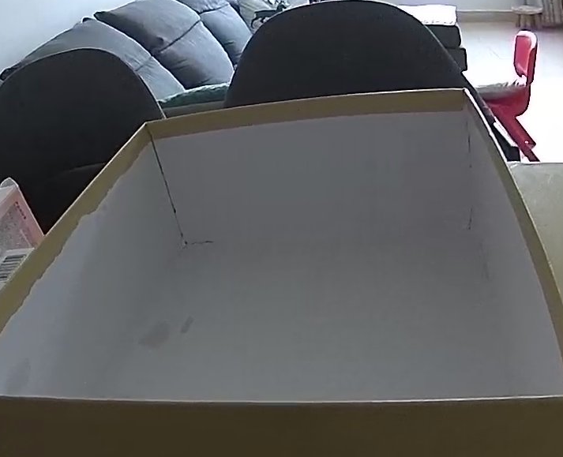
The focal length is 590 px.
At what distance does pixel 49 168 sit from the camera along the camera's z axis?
1212 millimetres

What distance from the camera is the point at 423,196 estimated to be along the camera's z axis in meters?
0.444

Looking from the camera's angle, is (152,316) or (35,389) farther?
(152,316)

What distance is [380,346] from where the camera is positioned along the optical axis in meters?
0.353

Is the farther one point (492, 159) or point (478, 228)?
point (478, 228)

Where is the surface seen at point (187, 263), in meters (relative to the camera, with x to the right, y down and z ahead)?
(-0.075, 0.028, 0.469)

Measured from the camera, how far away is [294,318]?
389 mm

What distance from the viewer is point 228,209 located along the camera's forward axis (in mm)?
474

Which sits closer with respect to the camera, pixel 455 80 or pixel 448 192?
pixel 448 192

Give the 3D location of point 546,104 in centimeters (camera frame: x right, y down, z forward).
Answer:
(138.2, -68.8, 281.7)

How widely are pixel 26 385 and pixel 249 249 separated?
9.32 inches

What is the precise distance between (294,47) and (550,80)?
2.729 m

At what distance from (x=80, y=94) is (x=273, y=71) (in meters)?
0.402

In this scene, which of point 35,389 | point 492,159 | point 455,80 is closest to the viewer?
point 35,389

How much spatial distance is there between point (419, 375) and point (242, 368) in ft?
0.357

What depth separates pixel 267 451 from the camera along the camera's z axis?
0.182 metres

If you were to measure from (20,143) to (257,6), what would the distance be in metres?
2.074

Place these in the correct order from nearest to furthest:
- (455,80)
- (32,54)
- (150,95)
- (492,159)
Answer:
(492,159)
(455,80)
(150,95)
(32,54)

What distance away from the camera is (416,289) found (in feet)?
1.299

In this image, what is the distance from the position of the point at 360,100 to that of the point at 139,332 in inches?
8.97

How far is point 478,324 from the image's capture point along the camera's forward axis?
35.5 cm

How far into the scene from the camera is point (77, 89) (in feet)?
3.710

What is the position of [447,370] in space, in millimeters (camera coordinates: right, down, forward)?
(98, 78, 326)
